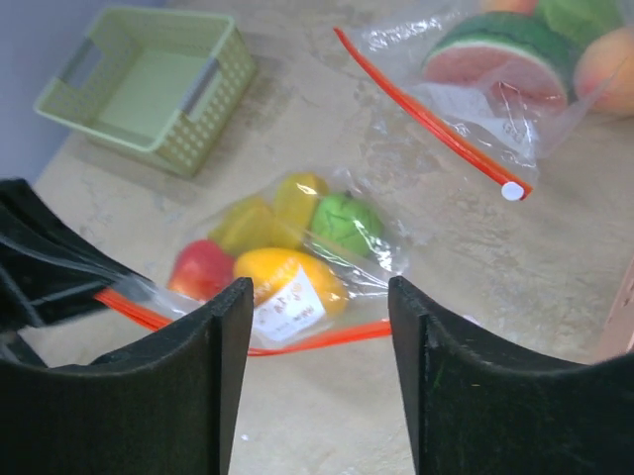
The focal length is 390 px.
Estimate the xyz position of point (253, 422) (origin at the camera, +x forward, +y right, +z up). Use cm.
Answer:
(38.7, -7.1, -18.0)

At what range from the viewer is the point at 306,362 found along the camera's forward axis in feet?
1.278

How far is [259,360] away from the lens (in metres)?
0.408

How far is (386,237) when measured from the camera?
0.406m

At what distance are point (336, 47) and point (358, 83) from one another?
79mm

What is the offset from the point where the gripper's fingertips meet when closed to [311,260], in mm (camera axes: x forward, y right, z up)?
(190, -9, 0)

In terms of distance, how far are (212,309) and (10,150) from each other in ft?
2.430

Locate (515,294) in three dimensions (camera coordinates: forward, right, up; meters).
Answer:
(0.345, 0.171, -0.046)

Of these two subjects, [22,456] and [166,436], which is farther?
[166,436]

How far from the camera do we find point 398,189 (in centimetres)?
42.0

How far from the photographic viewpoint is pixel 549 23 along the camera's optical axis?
13.70 inches

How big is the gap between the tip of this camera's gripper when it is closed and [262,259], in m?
0.204

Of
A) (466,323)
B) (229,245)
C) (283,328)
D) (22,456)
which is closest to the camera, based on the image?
(22,456)

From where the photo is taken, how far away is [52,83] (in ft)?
1.929

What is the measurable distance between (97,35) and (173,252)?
40.1cm

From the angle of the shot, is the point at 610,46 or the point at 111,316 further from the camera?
the point at 111,316

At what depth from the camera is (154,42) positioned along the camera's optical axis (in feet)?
2.104

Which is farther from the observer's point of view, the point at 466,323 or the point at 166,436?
the point at 466,323

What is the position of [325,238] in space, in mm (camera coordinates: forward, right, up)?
(358, 2, 4)

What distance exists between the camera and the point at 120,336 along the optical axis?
0.483m

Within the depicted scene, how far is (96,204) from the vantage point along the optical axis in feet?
1.925

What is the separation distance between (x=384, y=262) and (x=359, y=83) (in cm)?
24.1

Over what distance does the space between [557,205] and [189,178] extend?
0.442 meters

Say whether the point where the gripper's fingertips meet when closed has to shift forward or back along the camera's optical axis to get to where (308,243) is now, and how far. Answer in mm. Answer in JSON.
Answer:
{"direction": "forward", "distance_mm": 218}

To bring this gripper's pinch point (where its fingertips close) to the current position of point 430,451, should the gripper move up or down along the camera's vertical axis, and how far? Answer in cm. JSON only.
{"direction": "down", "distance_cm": 3.5}

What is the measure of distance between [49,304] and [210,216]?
0.241m

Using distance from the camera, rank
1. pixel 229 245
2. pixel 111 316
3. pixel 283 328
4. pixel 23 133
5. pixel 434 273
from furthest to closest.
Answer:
pixel 23 133 → pixel 111 316 → pixel 229 245 → pixel 434 273 → pixel 283 328
